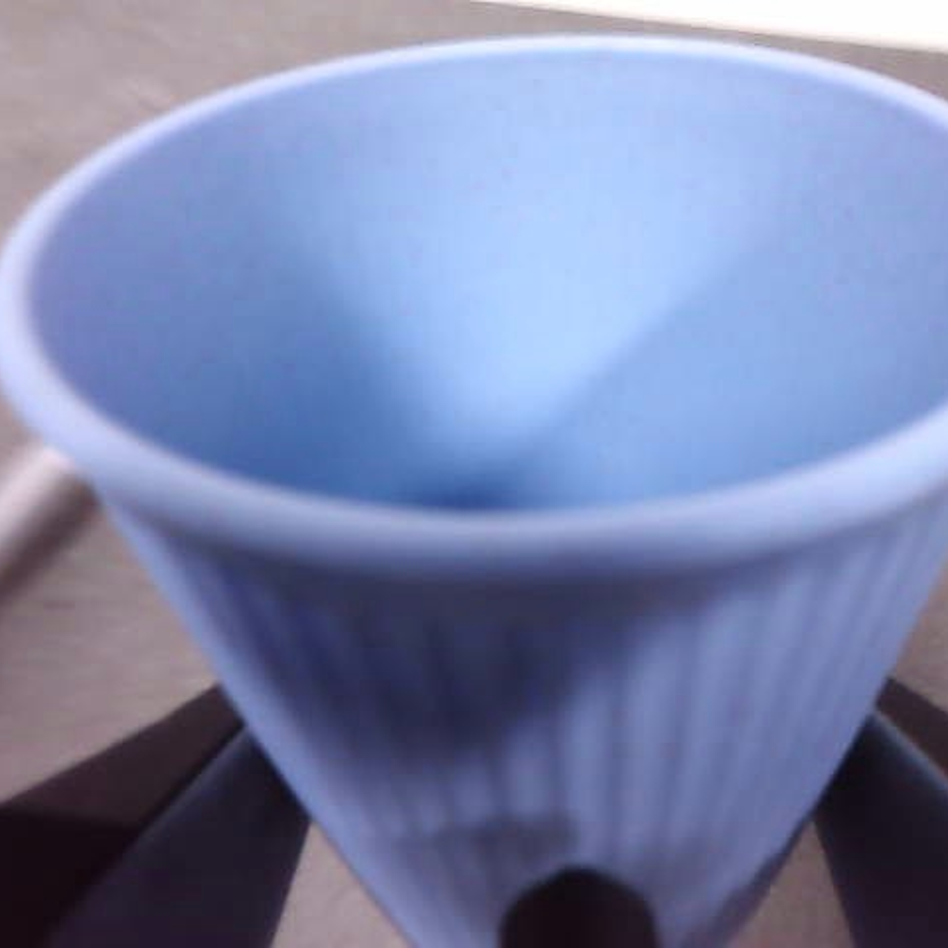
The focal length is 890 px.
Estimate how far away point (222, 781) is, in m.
0.084
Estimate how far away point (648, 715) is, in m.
0.061
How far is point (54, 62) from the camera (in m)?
0.569
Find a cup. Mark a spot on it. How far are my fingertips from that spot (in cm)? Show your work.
Where the fingertips would meet: pixel (564, 642), depth ≈ 13.4 cm
Cup: pixel (542, 399), depth ≈ 12.2 cm
Ahead = object depth - fingertip depth = 12.2 - 13.4 = -1.2 cm
Right of the fingertips ≈ -0.3 cm
Down from the fingertips ≈ -3.6 cm
Total distance = √(ahead² + right² + down²) = √((-1.2)² + (-0.3)² + (-3.6)²) = 3.8 cm
